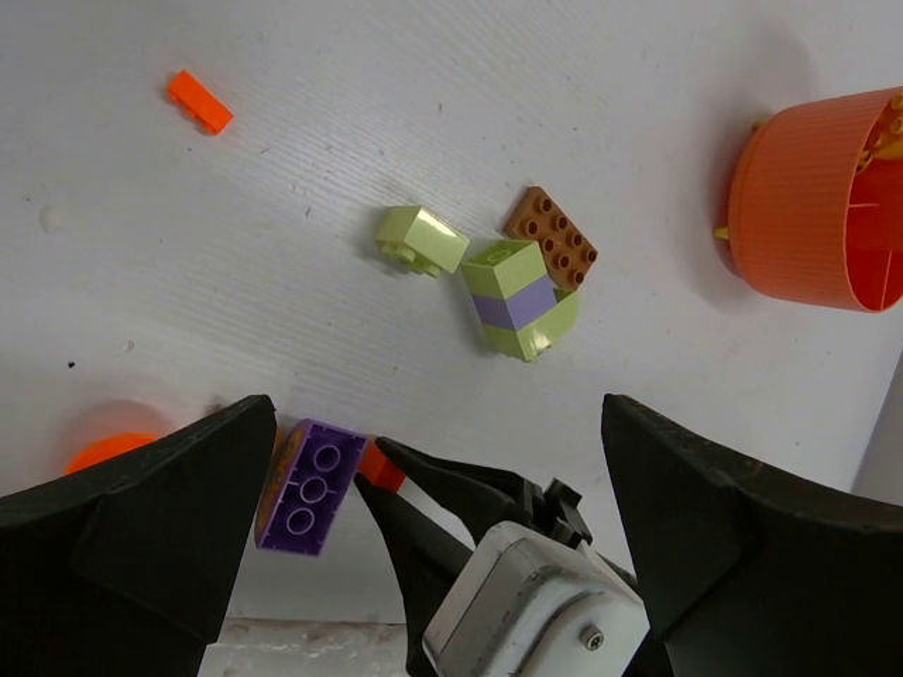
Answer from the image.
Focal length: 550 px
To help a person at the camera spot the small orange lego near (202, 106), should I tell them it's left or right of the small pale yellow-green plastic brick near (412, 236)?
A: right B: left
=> B
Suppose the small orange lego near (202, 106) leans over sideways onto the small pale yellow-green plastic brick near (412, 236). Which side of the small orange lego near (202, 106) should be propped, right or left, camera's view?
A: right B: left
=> A
